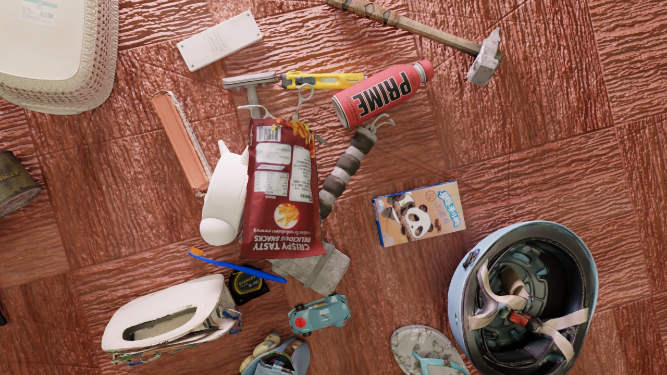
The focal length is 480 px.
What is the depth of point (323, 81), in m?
0.816
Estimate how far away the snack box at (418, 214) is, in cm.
83.9
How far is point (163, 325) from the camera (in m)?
0.675
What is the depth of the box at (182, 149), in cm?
78.7
